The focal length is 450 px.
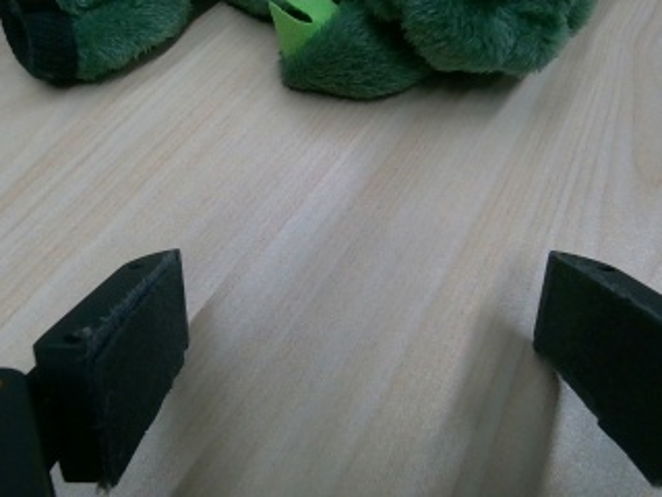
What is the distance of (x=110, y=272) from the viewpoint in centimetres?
11.0

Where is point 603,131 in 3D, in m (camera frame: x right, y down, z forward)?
(0.081, -0.035, 0.135)

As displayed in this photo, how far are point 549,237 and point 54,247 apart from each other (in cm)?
12.7

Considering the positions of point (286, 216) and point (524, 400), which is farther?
point (286, 216)

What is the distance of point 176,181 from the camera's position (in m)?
0.123

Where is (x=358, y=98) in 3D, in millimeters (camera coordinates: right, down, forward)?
(9, -46, 139)

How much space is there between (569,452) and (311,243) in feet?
0.240

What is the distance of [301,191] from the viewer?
0.123m

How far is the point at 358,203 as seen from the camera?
0.121 metres

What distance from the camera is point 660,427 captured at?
2.44 inches

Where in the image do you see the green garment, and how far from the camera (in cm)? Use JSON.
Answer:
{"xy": [423, 42], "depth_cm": 12.0}

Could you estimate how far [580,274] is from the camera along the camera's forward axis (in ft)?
0.252

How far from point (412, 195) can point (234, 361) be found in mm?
63

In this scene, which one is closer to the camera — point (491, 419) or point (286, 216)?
point (491, 419)

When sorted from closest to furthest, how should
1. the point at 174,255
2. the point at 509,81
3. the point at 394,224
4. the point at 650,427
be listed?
the point at 650,427
the point at 174,255
the point at 394,224
the point at 509,81

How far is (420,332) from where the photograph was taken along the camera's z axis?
10.5 centimetres

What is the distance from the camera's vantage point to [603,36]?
0.156 m
